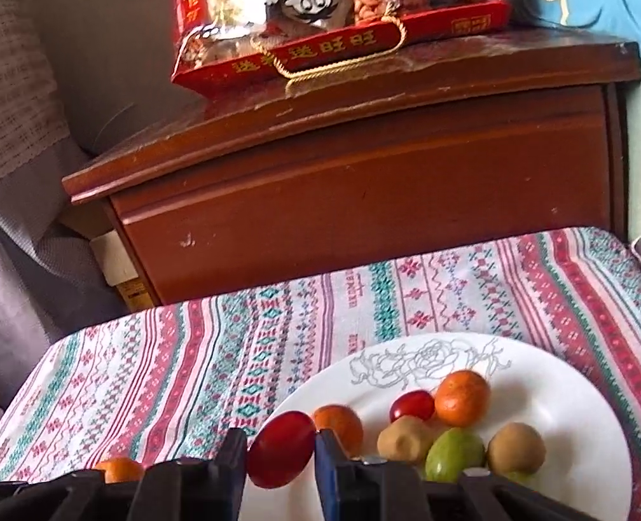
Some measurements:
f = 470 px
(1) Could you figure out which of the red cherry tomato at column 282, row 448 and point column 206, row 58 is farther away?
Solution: point column 206, row 58
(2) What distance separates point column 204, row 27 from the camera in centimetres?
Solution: 51.6
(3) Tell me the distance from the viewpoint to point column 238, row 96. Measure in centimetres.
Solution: 47.9
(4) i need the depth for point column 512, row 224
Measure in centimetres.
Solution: 36.7
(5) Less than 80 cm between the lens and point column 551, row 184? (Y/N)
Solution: Y
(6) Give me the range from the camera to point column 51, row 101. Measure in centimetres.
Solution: 61.5
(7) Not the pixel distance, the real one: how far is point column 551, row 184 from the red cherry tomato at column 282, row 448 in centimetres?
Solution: 31.5
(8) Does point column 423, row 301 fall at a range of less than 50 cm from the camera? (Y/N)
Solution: Y
